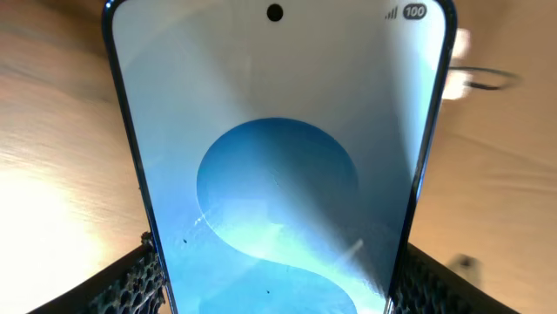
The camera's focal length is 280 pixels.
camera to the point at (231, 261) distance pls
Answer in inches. The camera is 3.4 inches from the point at (231, 261).
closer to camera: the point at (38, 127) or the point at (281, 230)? The closer one is the point at (281, 230).
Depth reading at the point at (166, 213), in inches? 3.1 inches, roughly.
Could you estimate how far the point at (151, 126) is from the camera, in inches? Roughly 2.7 inches.
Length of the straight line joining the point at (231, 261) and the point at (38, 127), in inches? It's about 4.7 inches.
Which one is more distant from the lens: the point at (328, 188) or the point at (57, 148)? Looks like the point at (57, 148).
